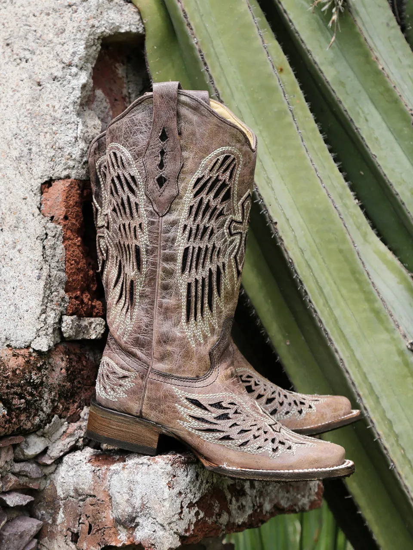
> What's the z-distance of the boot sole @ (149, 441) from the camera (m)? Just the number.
0.834
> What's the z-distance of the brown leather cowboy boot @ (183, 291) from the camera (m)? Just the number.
0.829
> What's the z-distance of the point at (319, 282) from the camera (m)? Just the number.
0.947
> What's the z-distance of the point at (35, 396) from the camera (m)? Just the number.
0.877
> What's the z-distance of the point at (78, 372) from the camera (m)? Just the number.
0.938
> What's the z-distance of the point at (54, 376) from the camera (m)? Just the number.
0.906
